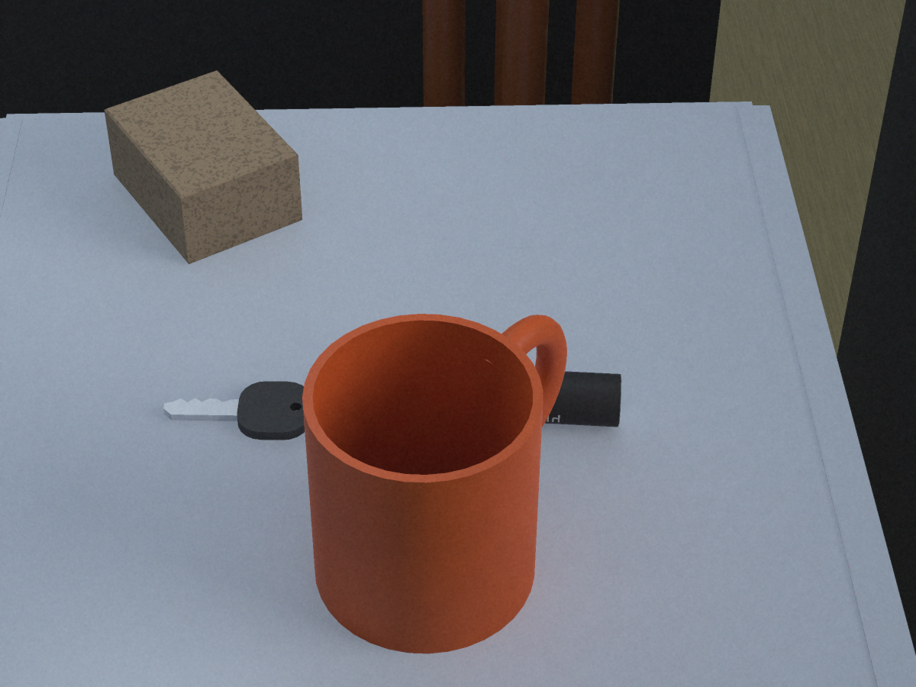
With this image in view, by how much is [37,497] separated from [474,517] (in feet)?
0.55

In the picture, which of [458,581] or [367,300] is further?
[367,300]

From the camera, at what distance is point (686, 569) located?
0.60 meters

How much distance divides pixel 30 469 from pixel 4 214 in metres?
0.14

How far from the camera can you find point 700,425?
65.2 cm

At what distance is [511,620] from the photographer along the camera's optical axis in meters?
0.59

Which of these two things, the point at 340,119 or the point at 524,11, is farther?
the point at 524,11

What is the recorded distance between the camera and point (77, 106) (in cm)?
139.8

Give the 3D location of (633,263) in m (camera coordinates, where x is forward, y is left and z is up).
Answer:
(0.715, -0.066, 0.030)

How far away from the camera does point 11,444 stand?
2.113 feet

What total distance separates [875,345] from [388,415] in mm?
946

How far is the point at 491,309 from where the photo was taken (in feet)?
2.28

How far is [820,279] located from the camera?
96.90 inches

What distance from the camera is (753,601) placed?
1.953 feet

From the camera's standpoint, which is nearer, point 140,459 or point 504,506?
point 504,506

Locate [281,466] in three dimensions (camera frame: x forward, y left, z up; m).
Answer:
(0.637, 0.060, -0.042)

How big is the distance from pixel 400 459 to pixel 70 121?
251 millimetres
